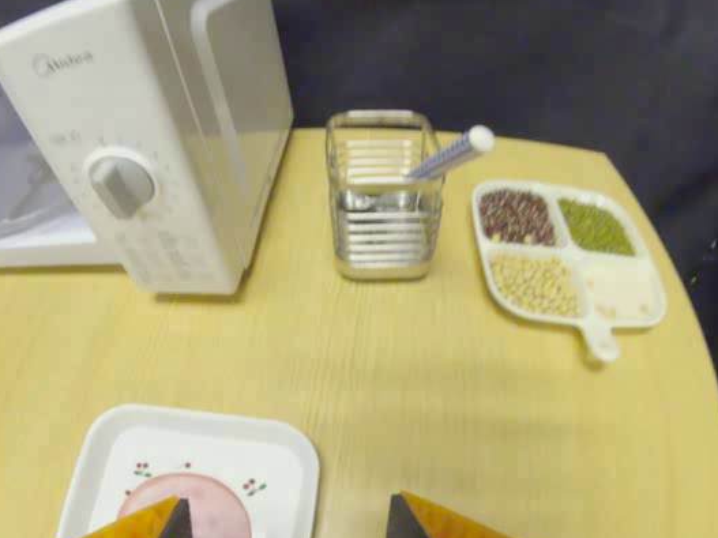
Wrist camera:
Can you tell how far the white microwave at column 158, row 135 is from the camera (millimeters)? Roughly is fine. Don't use digits.
Answer:
One hundred seventy-eight millimetres.
How far is the white square plate at column 281, row 511 located from the white microwave at column 158, row 135 (millimeters)? Roughly is fine. Don't use digits.
Answer:
Two hundred twenty-eight millimetres.
Of the white square plate at column 281, row 511 and the spot at pixel column 214, row 375, which one is farther from the camera?
Answer:
The spot at pixel column 214, row 375.
